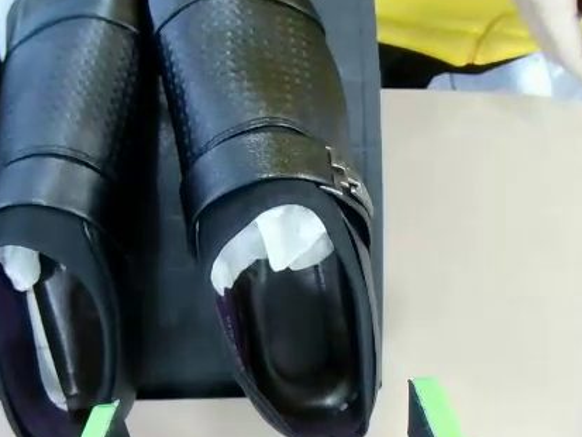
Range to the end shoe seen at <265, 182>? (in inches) 7.2 inches.
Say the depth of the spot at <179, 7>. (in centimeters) 21.7 centimeters.
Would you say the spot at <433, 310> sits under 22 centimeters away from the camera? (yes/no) No.
